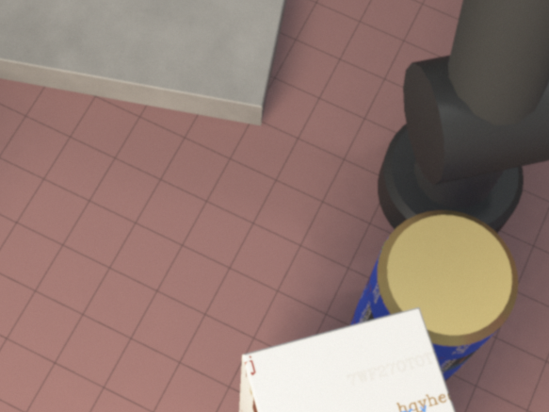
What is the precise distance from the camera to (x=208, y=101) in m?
0.603

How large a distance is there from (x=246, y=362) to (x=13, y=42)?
0.311 meters

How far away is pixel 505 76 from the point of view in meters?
0.448

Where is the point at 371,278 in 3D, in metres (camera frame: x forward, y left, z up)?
(0.488, -0.047, -0.035)

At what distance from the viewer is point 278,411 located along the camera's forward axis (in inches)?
14.74

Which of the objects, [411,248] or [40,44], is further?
[40,44]

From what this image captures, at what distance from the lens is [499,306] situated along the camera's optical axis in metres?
0.458

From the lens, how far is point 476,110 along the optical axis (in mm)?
473

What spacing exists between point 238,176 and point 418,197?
0.364 feet

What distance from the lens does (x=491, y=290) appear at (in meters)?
0.461

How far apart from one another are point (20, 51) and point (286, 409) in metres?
0.325

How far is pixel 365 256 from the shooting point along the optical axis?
594 millimetres

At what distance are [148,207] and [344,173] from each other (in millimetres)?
120

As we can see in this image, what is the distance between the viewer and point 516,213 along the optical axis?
0.608 m

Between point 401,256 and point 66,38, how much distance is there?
0.871 ft

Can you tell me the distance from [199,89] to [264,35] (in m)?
0.054

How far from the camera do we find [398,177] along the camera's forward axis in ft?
1.886

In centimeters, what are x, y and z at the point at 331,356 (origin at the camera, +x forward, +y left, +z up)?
(38.3, -2.2, -5.7)

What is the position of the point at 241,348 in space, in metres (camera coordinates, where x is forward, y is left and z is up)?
(0.571, 0.019, -0.081)
